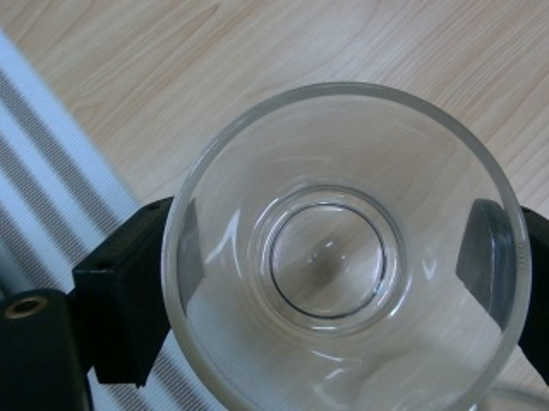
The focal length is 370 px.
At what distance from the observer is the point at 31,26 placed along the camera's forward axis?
0.235 metres

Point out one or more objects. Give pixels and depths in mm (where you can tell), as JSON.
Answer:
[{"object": "striped placemat", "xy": [11, 180], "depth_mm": 219}, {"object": "clear drinking glass", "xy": [345, 249]}]

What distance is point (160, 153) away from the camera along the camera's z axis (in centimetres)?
21.3

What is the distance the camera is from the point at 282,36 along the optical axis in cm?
21.8

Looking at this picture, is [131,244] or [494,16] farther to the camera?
[494,16]

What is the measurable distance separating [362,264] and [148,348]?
0.386ft

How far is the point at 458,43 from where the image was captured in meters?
0.206

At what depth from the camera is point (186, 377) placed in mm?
191

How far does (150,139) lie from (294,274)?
113 millimetres

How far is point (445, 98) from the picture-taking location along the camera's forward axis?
0.202 metres

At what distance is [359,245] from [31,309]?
5.31 inches

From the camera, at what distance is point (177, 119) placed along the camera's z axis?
0.706 feet

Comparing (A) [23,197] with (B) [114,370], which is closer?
(B) [114,370]

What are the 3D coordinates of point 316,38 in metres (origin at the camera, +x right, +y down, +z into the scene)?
(0.025, -0.097, 0.215)

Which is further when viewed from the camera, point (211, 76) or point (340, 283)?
point (211, 76)

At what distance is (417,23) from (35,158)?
0.766 ft

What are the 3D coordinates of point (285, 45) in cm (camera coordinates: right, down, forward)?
(0.7, -9.3, 21.6)

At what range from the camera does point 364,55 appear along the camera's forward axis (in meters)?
0.211
